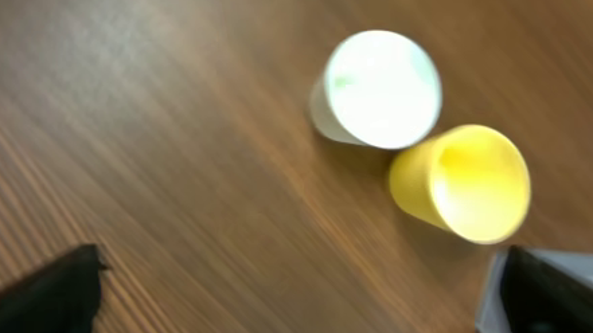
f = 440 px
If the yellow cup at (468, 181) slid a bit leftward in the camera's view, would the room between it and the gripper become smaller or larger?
smaller
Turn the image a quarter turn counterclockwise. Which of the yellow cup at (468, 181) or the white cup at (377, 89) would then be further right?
the yellow cup
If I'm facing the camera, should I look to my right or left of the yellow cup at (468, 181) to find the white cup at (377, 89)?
right
